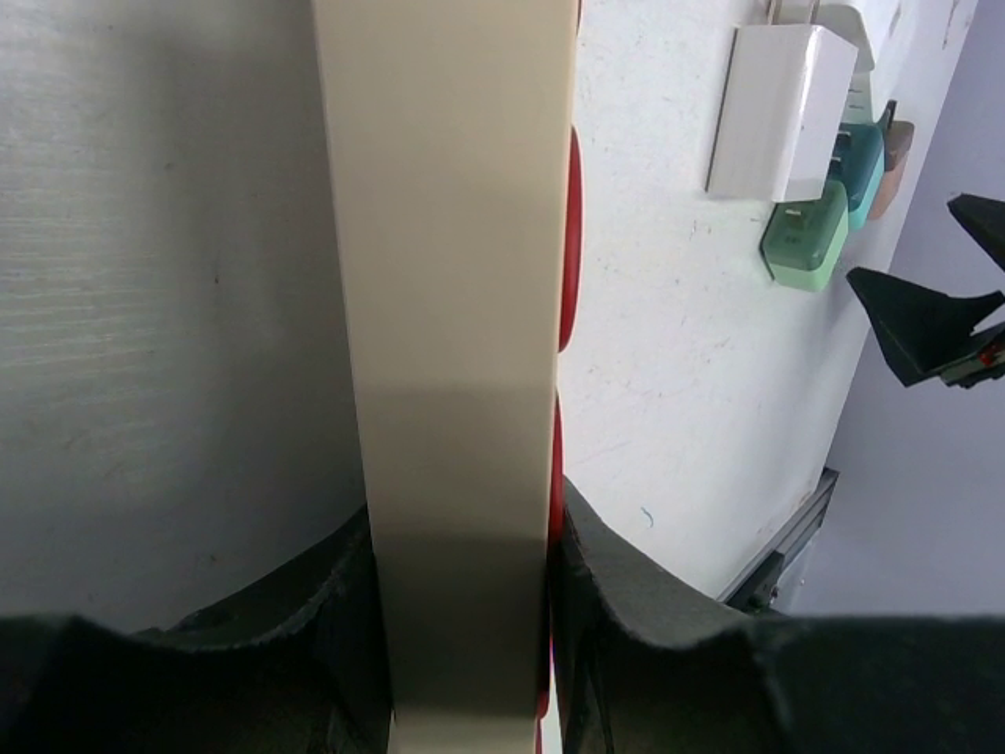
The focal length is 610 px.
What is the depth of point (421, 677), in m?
0.11
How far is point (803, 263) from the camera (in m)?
0.29
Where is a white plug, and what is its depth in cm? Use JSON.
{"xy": [790, 71], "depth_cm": 20.2}
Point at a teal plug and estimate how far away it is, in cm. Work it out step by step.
Position in the image: (804, 239)
Edge pixels: (785, 284), (829, 180)
Size in the image = sqrt((829 - 785)^2 + (284 - 180)^2) = 113 px
Actual size ≈ 5.2 cm
Distance = focal length * actual size / size in the image = 610 * 5.2 / 113 = 28.1 cm
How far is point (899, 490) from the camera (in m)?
0.67
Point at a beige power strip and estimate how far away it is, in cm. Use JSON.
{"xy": [448, 93], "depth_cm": 6.8}
